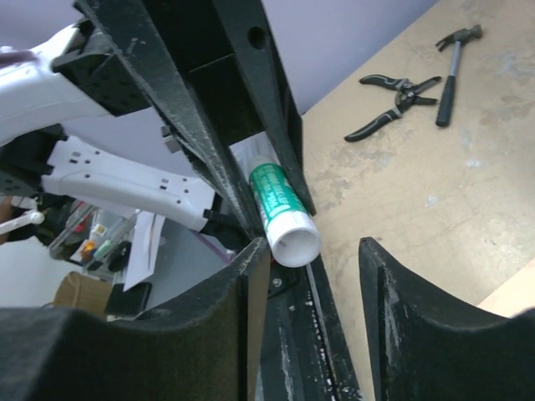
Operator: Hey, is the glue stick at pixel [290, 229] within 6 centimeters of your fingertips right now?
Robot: Yes
